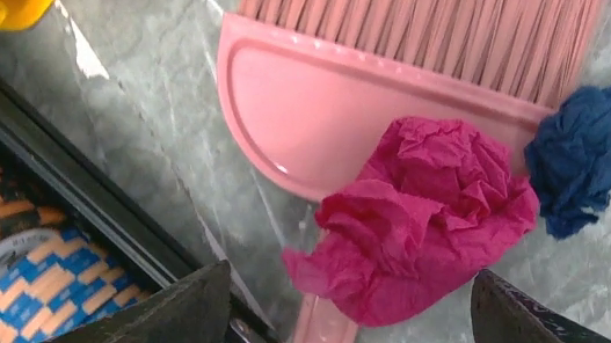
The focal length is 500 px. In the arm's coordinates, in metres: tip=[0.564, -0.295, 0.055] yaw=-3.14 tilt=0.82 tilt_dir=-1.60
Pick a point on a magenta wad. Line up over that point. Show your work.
Magenta wad: pixel (419, 216)
Where the gripper would land: (349, 277)
Error right in the image ≈ 0.019 m
Error up in the image ≈ 0.019 m
Image right, in the arm's axes = (cos(yaw), sin(yaw)) = (cos(-3.14), sin(-3.14)) = (-1.000, -0.002)
Image up, in the arm's axes = (-sin(yaw), cos(yaw)) = (0.002, -1.000)
Move = error right * image right + error up * image up = 0.019 * (-1.000, -0.002) + 0.019 * (0.002, -1.000) = (-0.019, -0.019) m
Goal = tip + move = (0.564, -0.295) + (-0.019, -0.019) = (0.545, -0.314) m
Distance to move = sqrt((-0.019)^2 + (-0.019)^2) = 0.027 m
Lined up before the move (within 0.02 m)? 0.027 >= 0.02, so no
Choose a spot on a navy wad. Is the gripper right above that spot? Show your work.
Navy wad: pixel (587, 152)
Where the gripper would land: (349, 277)
Error right in the image ≈ 0.073 m
Error up in the image ≈ 0.039 m
Image right, in the arm's axes = (cos(yaw), sin(yaw)) = (cos(-3.14), sin(-3.14)) = (-1.000, -0.002)
Image up, in the arm's axes = (-sin(yaw), cos(yaw)) = (0.002, -1.000)
Move = error right * image right + error up * image up = 0.073 * (-1.000, -0.002) + 0.039 * (0.002, -1.000) = (-0.073, -0.039) m
Goal = tip + move = (0.564, -0.295) + (-0.073, -0.039) = (0.491, -0.334) m
Distance to move = sqrt((-0.073)^2 + (-0.039)^2) = 0.083 m
Lined up (within 0.02 m)? 0.083 >= 0.02, so no
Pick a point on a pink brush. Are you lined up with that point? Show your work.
Pink brush: pixel (343, 111)
Where the gripper would land: (349, 277)
Error right in the image ≈ -0.003 m
Error up in the image ≈ 0.053 m
Image right, in the arm's axes = (cos(yaw), sin(yaw)) = (cos(-3.14), sin(-3.14)) = (-1.000, -0.002)
Image up, in the arm's axes = (-sin(yaw), cos(yaw)) = (0.002, -1.000)
Move = error right * image right + error up * image up = -0.003 * (-1.000, -0.002) + 0.053 * (0.002, -1.000) = (0.003, -0.053) m
Goal = tip + move = (0.564, -0.295) + (0.003, -0.053) = (0.567, -0.348) m
Distance to move = sqrt(0.003^2 + (-0.053)^2) = 0.053 m
Lined up (within 0.02 m)? 0.053 >= 0.02, so no
